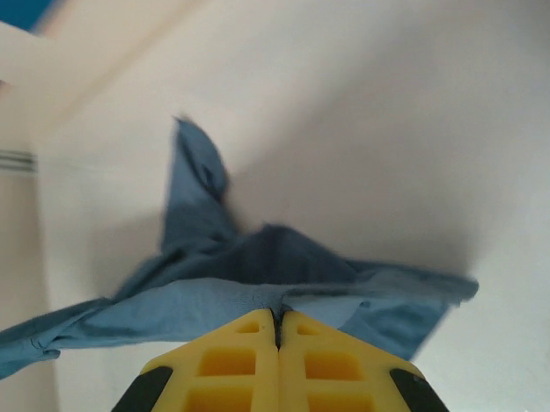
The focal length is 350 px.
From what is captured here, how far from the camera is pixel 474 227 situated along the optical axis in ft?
0.933

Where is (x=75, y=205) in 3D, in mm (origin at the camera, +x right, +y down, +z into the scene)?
(-375, -2, 646)

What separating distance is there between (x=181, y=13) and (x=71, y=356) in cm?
62.2

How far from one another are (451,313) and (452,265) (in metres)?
0.040

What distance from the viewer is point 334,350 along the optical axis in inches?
2.78

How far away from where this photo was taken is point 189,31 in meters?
0.483

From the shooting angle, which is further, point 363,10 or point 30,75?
point 30,75

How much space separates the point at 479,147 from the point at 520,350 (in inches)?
6.43

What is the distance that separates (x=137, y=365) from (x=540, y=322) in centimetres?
51.6

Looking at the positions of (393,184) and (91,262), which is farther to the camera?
(91,262)

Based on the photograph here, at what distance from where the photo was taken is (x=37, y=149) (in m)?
0.743

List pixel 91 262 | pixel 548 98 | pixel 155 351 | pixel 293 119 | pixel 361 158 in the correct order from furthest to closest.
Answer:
1. pixel 91 262
2. pixel 155 351
3. pixel 293 119
4. pixel 361 158
5. pixel 548 98

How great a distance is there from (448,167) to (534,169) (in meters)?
0.061

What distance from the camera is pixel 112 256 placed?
0.572m

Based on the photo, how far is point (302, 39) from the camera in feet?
1.252

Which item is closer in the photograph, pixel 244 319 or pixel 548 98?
pixel 244 319

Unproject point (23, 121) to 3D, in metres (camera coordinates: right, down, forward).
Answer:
(-0.473, -0.159, 0.645)

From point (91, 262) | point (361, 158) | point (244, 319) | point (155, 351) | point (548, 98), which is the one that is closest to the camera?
point (244, 319)

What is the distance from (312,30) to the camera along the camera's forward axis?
1.230 feet

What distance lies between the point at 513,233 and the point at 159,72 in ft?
1.612

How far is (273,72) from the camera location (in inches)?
15.85

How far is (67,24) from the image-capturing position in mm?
456

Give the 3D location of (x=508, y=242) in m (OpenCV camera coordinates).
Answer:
(0.185, 0.029, 0.271)
